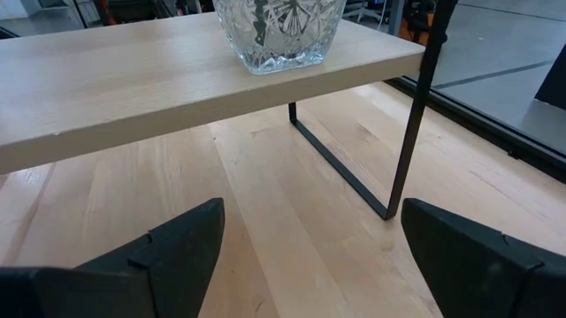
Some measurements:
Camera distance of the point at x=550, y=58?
271.7 centimetres
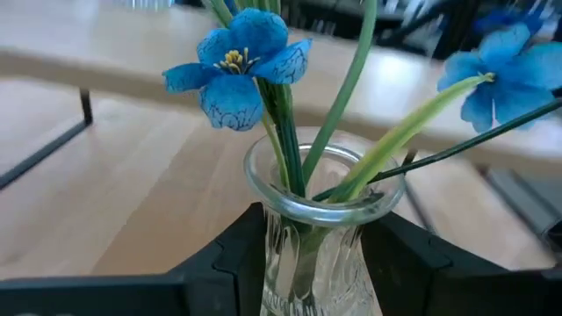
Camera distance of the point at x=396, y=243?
7.4 centimetres
